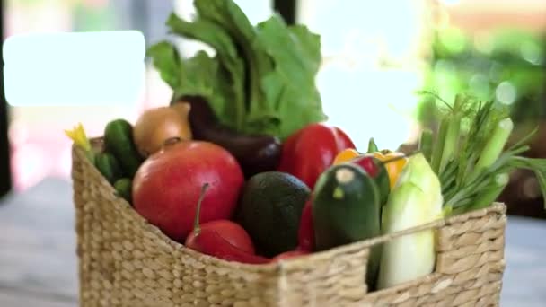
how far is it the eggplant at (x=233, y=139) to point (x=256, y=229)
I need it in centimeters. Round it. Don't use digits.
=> twenty centimetres
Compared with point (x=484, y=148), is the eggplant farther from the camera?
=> yes
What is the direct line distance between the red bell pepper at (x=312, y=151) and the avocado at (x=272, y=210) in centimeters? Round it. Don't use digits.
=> fifteen centimetres
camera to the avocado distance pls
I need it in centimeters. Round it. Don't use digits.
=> one hundred twenty centimetres
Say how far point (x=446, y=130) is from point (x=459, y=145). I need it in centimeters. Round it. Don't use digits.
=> three centimetres
